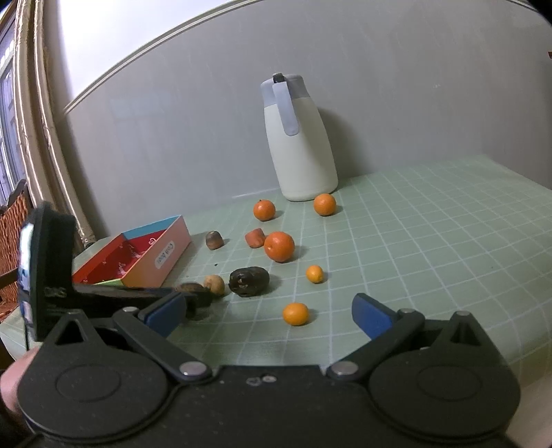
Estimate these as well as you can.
Q1. relative to the white bottle, is the box at <161, 247> left or right in the picture?
A1. Left.

Q2. The small orange fruit at <296, 313> stays put; to reach it, must the box at <161, 247> move farther from the camera or closer to it?
A2. Closer.

Q3. With the gripper camera view in mind, would the small orange fruit at <296, 313> be narrower than 1 cm? Reply YES or NO.
A3. NO.

